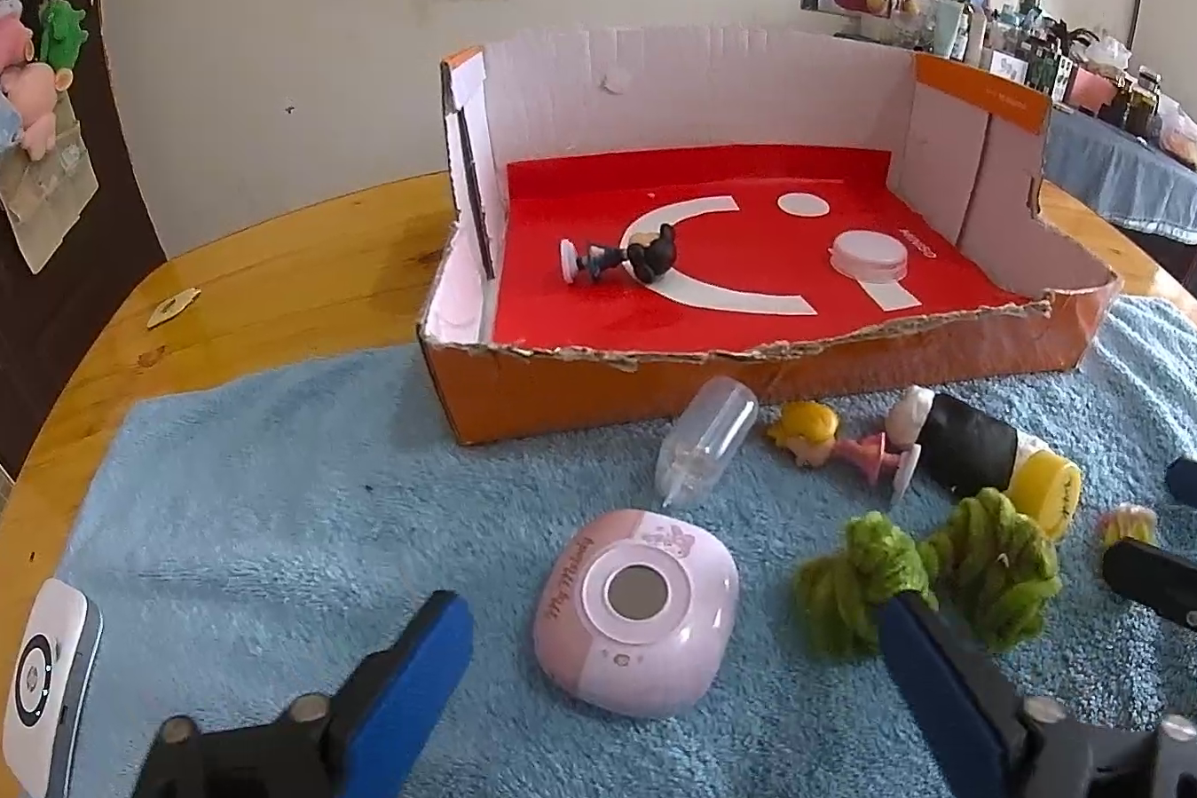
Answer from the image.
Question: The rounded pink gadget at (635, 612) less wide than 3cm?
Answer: Nope.

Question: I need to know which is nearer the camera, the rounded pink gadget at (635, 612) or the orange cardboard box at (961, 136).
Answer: The rounded pink gadget.

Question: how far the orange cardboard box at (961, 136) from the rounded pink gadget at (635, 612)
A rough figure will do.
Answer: 32cm.

